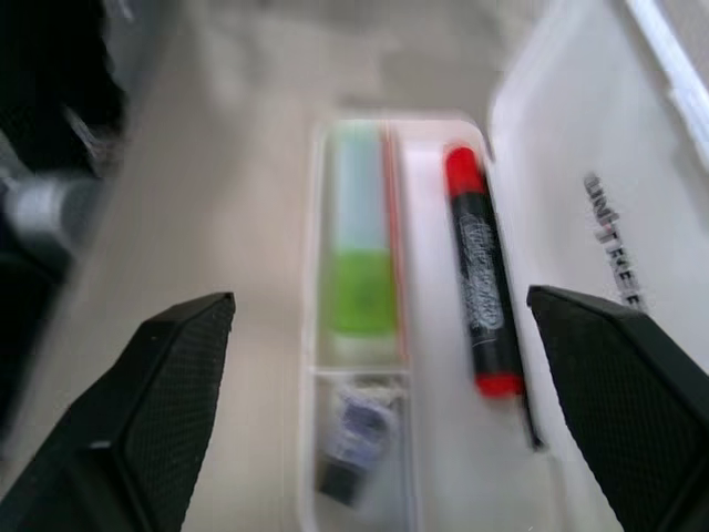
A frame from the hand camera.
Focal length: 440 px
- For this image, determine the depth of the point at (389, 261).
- 8.0in
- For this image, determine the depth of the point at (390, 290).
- 7.7in
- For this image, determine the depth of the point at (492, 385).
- 6.8in
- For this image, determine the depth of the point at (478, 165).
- 8.8in
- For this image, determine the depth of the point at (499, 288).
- 7.4in
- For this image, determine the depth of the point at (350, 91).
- 10.2in
